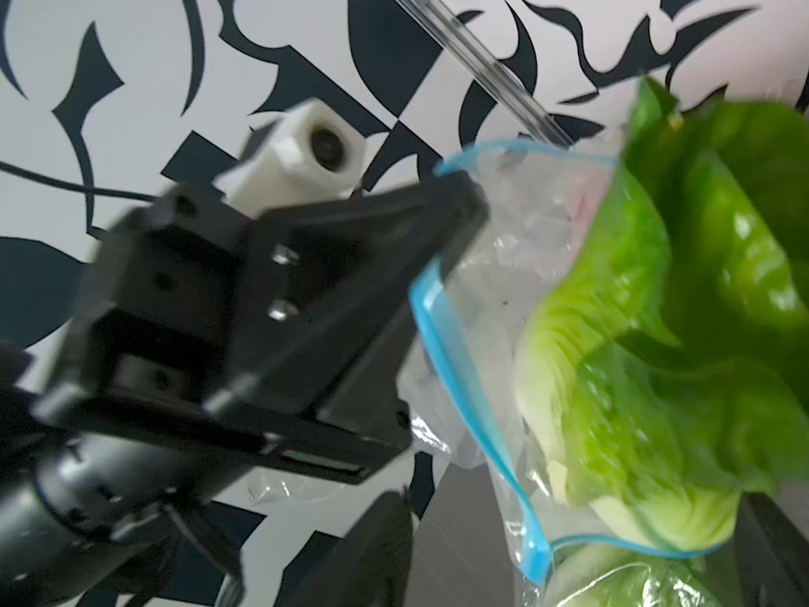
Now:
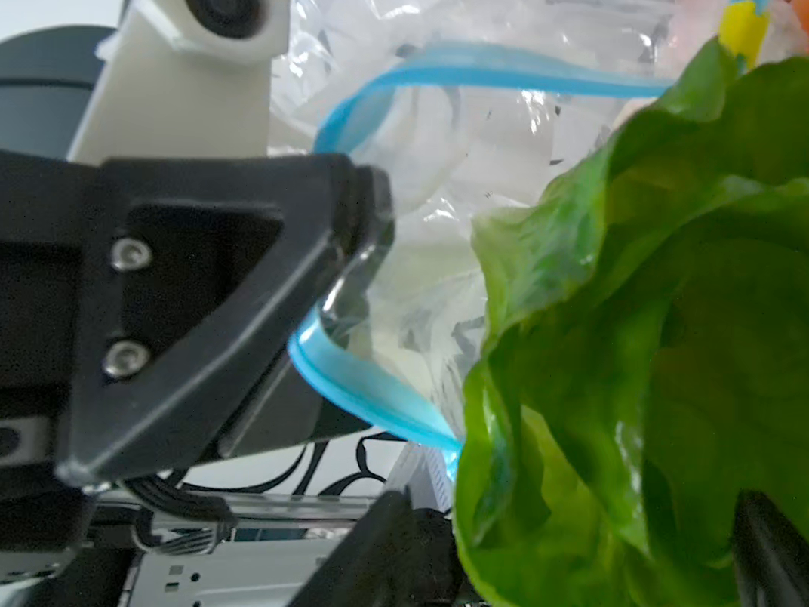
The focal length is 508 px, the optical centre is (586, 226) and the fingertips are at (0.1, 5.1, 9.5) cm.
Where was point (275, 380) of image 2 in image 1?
[393, 325]
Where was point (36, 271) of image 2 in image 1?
[211, 270]
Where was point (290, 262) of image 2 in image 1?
[429, 223]
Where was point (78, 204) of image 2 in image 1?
[239, 235]
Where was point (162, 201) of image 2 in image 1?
[317, 220]
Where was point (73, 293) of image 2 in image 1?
[229, 287]
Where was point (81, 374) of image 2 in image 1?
[243, 332]
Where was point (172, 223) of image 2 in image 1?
[311, 244]
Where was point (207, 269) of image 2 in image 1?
[323, 275]
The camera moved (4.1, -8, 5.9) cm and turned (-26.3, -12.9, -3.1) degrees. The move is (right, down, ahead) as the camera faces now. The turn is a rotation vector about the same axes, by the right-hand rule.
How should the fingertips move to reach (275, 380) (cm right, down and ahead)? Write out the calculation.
Same point in image 1: (393, 325)
Lens distortion: small
With the camera's turn undone = (393, 325) rotated by (26.3, 12.9, 3.1) degrees = (516, 80)
Disparity in y = 80 − 380 = -300 px
Pixels from centre = 80 − 226 = -146 px
Depth = (focal length × move down − pixels from centre × move ahead) / disparity = (508 × (-8) − (-146) × 5.9) / (-300) = (-4064 − (-861.4)) / (-300) = -3202.6 / (-300) = 10.7 cm
Right of the camera ≈ -6.5 cm
Down from the camera ≈ 3.0 cm
Offset = (right, down, depth) − fingertips = (-6.5, 3.0, 10.7) − (0.1, 5.1, 9.5) = (-6.6, -2.1, 1.2) cm
Would the fingertips close on that exact spot? no
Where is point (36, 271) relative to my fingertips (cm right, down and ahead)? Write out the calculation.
Same point in image 1: (211, 270)
Lens distortion: small
With the camera's turn undone = (211, 270) rotated by (26.3, 12.9, 3.1) degrees = (351, 20)
Disparity in x = 351 − 36 = 315 px
Pixels from centre = 351 − 586 = -235 px
Depth = (focal length × move right − pixels from centre × move ahead) / disparity = (508 × 4.1 − (-235) × 5.9) / 315 = (2082.8 − (-1386.5)) / 315 = 3469.3 / 315 = 11.0 cm
Right of the camera = (x − centre x) × depth / focal length = (36 − 586) × 11.0 / 508 = -11.9 cm
Down from the camera = (y − centre y) × depth / focal length = (271 − 226) × 11.0 / 508 = 1.0 cm
Offset = (right, down, depth) − fingertips = (-11.9, 1.0, 11.0) − (0.1, 5.1, 9.5) = (-12.0, -4.1, 1.5) cm
Would the fingertips close on that exact spot? no
